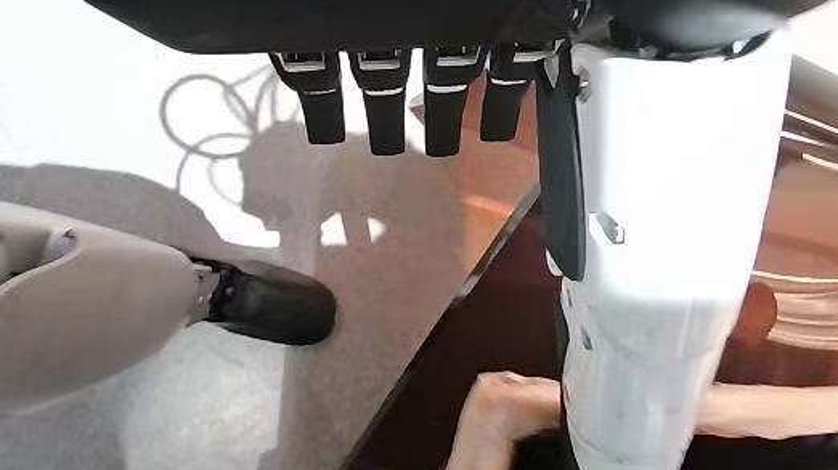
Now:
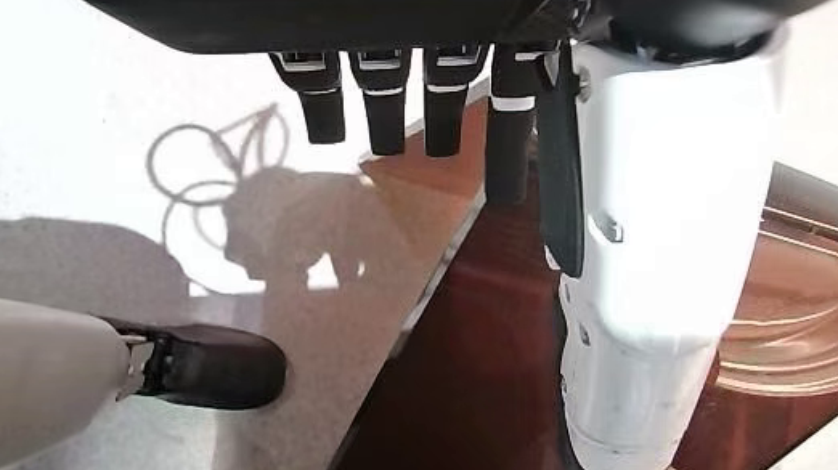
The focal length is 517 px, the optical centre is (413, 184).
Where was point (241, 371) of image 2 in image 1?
[298, 304]
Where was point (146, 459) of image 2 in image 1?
[209, 381]
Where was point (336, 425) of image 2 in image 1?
[384, 359]
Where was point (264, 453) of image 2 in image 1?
[317, 380]
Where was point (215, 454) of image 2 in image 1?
[272, 379]
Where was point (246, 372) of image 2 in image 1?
[302, 305]
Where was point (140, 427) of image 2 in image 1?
[203, 352]
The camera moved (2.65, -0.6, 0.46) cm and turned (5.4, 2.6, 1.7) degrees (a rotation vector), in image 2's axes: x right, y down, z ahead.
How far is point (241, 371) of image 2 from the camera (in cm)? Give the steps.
Same point in image 1: (298, 304)
Lens distortion: small
Without the rotation = (298, 304) rotated by (-5.4, -2.6, -1.7) degrees = (274, 362)
Shift in x = 274 - 241 = 33 px
Pixels from centre = 274 - 413 = -139 px
Depth = (focal length * move right - pixels from centre * move ahead) / shift = (517 * 2.65 - (-139) * 0.46) / 33 = (1370.05 - (-63.94)) / 33 = 1433.99 / 33 = 43.5 cm
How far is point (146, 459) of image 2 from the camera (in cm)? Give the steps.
Same point in image 1: (209, 381)
Lens distortion: small
Without the rotation = (209, 381) rotated by (-5.4, -2.6, -1.7) degrees = (179, 450)
Shift in x = 179 - 146 = 33 px
Pixels from centre = 179 - 413 = -234 px
Depth = (focal length * move right - pixels from centre * move ahead) / shift = (517 * 2.65 - (-234) * 0.46) / 33 = (1370.05 - (-107.64)) / 33 = 1477.69 / 33 = 44.8 cm
